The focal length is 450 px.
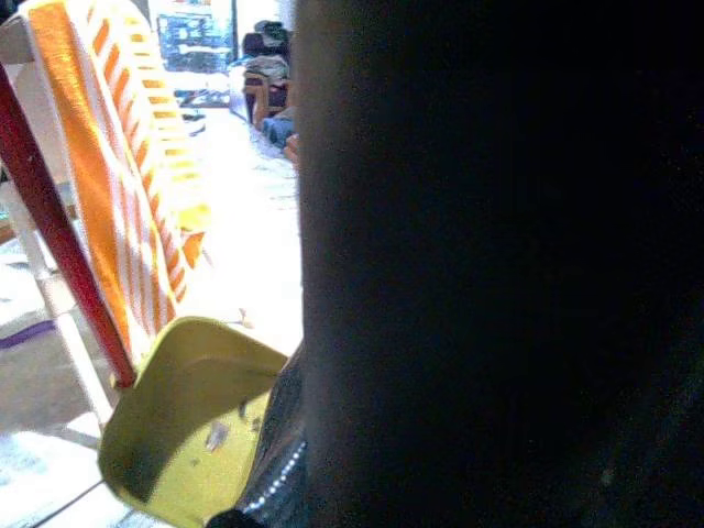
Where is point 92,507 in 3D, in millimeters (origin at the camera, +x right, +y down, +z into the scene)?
(-499, 484, 857)

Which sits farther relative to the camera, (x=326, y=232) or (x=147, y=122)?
(x=147, y=122)

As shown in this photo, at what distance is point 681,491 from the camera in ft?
0.208

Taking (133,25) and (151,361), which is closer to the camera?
(151,361)

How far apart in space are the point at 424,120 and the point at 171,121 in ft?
3.636

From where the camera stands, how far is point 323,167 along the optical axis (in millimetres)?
53

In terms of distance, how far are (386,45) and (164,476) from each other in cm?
65.8

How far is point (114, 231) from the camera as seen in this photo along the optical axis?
0.928 m

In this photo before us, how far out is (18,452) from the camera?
95.2 cm

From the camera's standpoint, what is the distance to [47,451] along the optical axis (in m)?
0.957

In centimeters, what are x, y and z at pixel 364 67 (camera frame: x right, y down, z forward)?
(0.1, -2.0, 4.9)

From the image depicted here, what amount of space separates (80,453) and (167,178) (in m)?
0.628

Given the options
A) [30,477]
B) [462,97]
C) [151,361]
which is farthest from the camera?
[30,477]

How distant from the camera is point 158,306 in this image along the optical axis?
1053 mm

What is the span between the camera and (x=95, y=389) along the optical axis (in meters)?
0.943

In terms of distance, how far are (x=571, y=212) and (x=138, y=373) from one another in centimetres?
56.4

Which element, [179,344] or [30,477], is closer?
[179,344]

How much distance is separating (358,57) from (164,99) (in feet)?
3.566

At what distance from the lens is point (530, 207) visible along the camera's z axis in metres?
0.048

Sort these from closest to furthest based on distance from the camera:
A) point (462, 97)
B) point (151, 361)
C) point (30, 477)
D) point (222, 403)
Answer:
point (462, 97)
point (151, 361)
point (222, 403)
point (30, 477)

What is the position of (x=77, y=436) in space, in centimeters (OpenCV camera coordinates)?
(-61.6, 40.4, 99.7)

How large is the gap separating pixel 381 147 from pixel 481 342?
0.026m

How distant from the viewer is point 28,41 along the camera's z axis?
787 millimetres
